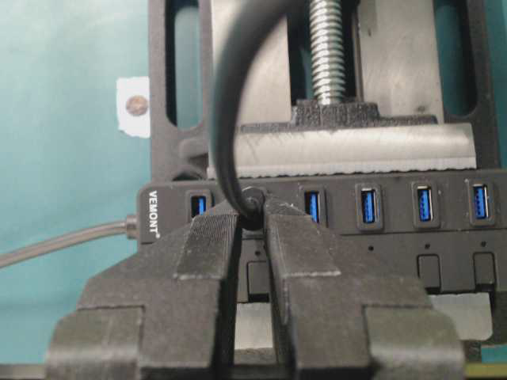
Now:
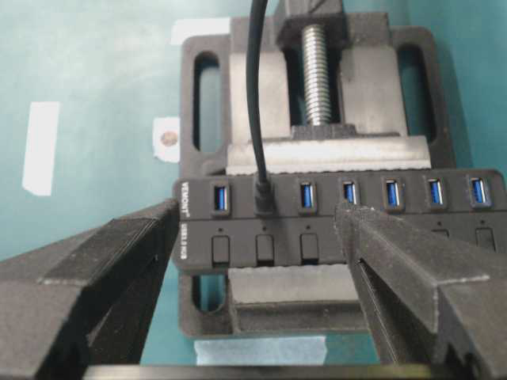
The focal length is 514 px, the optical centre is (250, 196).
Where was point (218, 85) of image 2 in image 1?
[197, 34]
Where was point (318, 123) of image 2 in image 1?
[329, 100]
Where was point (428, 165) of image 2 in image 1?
[473, 164]
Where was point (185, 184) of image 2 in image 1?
[153, 193]
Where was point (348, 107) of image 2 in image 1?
[367, 71]
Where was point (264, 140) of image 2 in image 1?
[256, 128]
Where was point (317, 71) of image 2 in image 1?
[327, 26]
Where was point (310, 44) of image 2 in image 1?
out of view
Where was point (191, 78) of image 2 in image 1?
[162, 26]
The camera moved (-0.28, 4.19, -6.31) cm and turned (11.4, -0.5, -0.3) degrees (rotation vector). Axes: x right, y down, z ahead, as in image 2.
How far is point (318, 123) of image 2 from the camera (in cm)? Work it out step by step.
Match in image 1: (329, 100)
Lens distortion: small
Without the rotation = (329, 100) rotated by (-11.4, 0.5, 0.3) degrees = (332, 204)
Parallax in y = 204 − 123 = 81 px
Pixels from centre = 204 − 196 = 8 px
Depth = (focal length × move down − pixels from centre × move ahead) ÷ parallax = (514 × 4.19 − 8 × (-6.31)) ÷ 81 = (2153.66 − (-50.48)) ÷ 81 = 2204.14 ÷ 81 = 27.2 cm
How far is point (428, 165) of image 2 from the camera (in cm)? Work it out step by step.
Match in image 1: (473, 164)
Lens distortion: small
Without the rotation = (473, 164) rotated by (-11.4, 0.5, 0.3) degrees = (480, 268)
Parallax in y = 268 − 165 = 103 px
Pixels from centre = 268 − 196 = 72 px
Depth = (focal length × move down − pixels from centre × move ahead) ÷ parallax = (514 × 4.19 − 72 × (-6.31)) ÷ 103 = (2153.66 − (-454.32)) ÷ 103 = 2607.98 ÷ 103 = 25.3 cm
